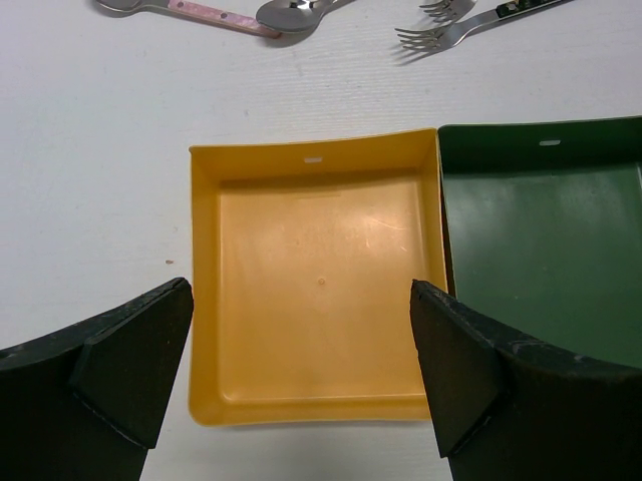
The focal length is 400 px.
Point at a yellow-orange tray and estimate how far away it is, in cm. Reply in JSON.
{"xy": [315, 234], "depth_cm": 33.6}
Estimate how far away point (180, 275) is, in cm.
34.1
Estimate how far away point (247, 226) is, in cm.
34.2
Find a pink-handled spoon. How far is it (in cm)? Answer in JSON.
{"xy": [246, 22], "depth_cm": 37.5}
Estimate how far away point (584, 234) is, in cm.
31.9
